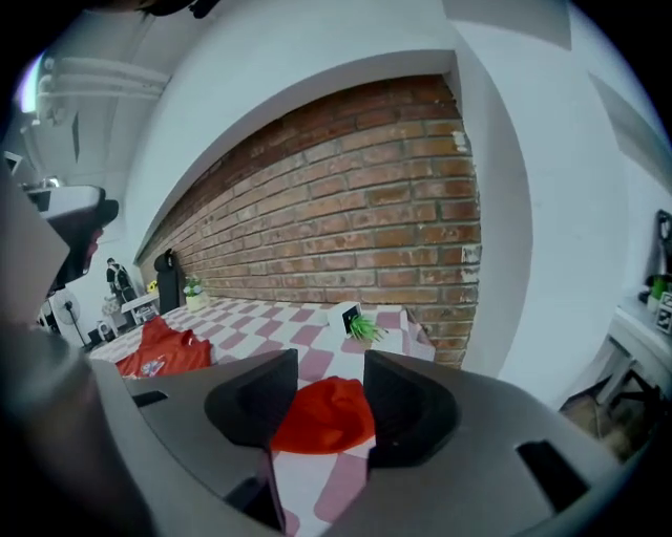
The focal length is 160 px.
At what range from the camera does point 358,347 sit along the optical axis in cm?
31.3

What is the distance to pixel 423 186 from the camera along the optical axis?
0.35 m

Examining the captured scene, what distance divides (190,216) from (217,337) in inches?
32.90

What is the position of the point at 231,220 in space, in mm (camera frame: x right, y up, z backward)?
(-461, 245, -618)

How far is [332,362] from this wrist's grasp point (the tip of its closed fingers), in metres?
0.21

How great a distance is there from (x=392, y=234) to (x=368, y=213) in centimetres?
8.9

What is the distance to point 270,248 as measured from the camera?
1.890 feet

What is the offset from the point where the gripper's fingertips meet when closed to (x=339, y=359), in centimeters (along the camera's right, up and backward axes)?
(1.8, -11.3, -18.3)

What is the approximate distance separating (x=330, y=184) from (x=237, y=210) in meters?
0.43

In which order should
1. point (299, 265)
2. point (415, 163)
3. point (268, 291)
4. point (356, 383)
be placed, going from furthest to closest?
point (268, 291) > point (299, 265) > point (415, 163) > point (356, 383)

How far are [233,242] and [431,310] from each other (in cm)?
82.6

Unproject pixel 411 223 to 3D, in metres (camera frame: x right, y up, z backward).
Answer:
(0.206, 0.138, -0.390)

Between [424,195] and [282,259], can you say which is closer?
[424,195]

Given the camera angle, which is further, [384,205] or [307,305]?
[307,305]

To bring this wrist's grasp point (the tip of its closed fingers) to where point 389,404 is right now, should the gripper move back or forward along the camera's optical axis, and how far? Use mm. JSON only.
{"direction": "back", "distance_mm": 40}

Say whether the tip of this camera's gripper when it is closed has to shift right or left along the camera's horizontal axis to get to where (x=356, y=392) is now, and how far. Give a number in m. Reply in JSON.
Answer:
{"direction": "right", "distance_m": 0.037}

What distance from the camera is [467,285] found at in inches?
14.58

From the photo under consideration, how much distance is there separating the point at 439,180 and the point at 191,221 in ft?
4.04

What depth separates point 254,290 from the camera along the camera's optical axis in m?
0.68

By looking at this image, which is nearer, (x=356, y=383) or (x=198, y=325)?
(x=356, y=383)

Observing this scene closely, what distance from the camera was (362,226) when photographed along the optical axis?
0.44 m

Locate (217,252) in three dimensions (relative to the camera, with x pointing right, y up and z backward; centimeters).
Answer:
(-60.6, 11.9, -71.3)

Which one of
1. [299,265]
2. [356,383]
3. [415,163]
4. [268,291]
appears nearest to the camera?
[356,383]

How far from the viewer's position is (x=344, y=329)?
0.34 metres

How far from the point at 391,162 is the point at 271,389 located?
0.50 m

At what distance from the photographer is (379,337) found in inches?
12.82

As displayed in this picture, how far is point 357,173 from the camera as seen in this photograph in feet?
1.30
